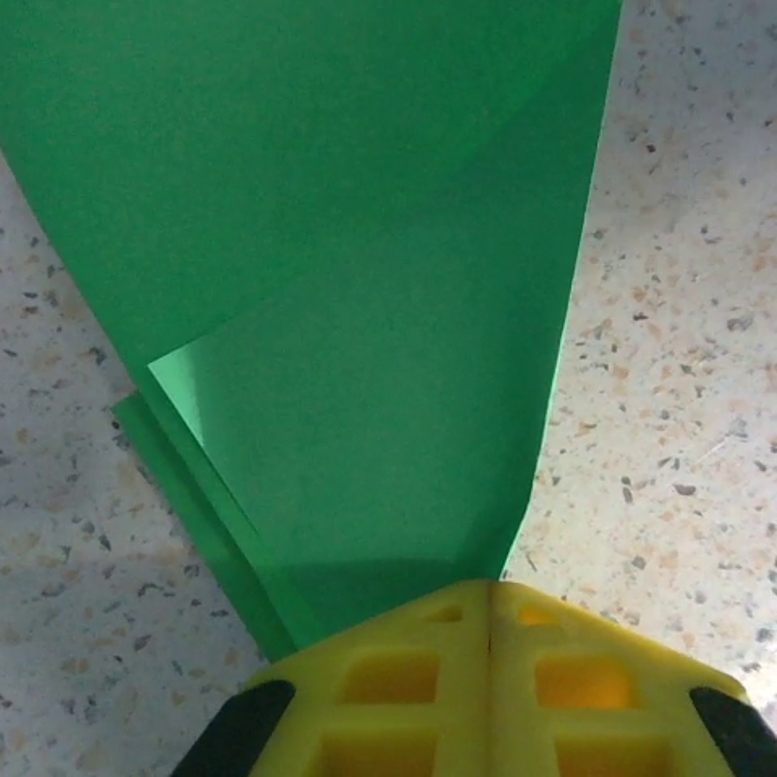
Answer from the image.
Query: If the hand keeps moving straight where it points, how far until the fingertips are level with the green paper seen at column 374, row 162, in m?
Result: 0.073 m
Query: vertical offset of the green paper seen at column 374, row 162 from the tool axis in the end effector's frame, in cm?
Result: 5.5 cm up
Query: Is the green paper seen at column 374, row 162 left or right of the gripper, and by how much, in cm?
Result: 2.5 cm left
